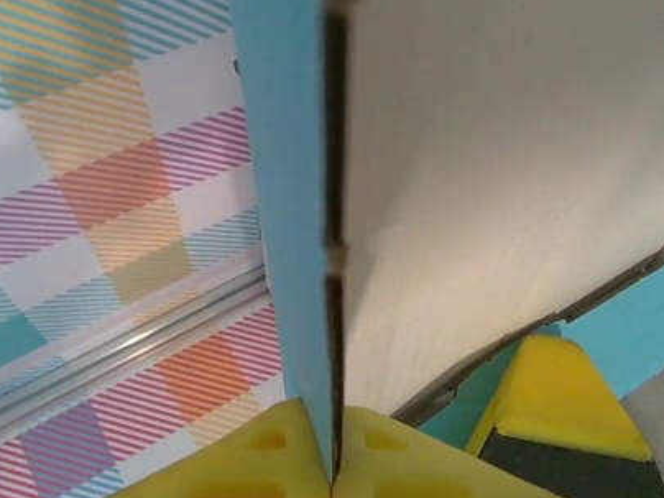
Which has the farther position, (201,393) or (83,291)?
(201,393)

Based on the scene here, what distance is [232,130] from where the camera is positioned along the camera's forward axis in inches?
22.79

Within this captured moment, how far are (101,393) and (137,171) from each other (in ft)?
1.159

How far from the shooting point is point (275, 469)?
0.075 m

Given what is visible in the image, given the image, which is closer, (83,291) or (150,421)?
(83,291)

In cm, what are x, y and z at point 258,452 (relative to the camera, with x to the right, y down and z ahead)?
(-0.9, 2.4, 7.8)

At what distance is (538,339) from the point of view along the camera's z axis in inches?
6.40

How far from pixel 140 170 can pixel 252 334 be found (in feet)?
1.113

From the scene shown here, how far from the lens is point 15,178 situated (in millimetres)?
487

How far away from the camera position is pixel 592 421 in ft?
0.490

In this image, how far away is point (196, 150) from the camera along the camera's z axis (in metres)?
0.577

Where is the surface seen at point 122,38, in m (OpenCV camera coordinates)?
(-0.145, -0.145, 0.433)

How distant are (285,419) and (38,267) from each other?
22.62 inches

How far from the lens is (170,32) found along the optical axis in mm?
449

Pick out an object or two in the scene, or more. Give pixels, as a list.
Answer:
- paper box [508, 50]

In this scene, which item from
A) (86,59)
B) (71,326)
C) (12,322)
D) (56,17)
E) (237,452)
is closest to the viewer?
(237,452)

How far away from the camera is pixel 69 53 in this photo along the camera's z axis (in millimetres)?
420

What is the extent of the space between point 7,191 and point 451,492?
503 millimetres
